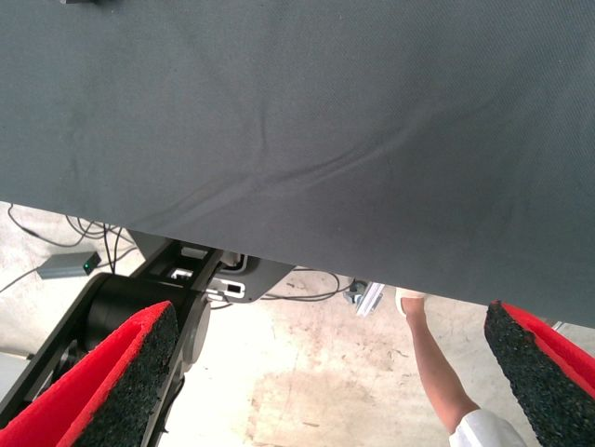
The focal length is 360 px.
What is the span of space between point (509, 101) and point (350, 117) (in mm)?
84

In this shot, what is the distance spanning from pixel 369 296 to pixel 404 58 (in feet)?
4.101

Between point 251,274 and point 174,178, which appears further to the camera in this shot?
point 251,274

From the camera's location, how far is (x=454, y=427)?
89.2 centimetres

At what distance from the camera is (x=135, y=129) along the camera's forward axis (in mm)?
215

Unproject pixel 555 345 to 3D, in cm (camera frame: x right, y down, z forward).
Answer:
(5.6, 2.5, 7.8)

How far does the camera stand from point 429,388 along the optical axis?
36.74 inches

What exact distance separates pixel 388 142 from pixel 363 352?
5.514ft

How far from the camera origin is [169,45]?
7.35 inches

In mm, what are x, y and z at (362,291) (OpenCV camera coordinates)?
(242, 237, 1398)

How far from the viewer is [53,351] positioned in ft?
1.461

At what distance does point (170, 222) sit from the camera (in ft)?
0.816

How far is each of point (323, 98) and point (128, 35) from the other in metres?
0.107

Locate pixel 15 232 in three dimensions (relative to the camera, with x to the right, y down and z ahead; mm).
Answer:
(-1159, 9, 1442)

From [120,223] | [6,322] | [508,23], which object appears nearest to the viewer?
[508,23]

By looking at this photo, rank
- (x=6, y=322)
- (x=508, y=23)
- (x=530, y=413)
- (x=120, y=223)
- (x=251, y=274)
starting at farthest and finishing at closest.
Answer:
(x=6, y=322)
(x=251, y=274)
(x=120, y=223)
(x=508, y=23)
(x=530, y=413)

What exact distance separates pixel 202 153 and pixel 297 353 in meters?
1.691

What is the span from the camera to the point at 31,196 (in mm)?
246

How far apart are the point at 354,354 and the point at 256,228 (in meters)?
1.646

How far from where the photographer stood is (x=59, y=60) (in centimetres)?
19.5

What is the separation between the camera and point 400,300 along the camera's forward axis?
146.6 cm

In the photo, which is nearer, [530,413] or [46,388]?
[530,413]

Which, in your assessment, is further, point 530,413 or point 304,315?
point 304,315
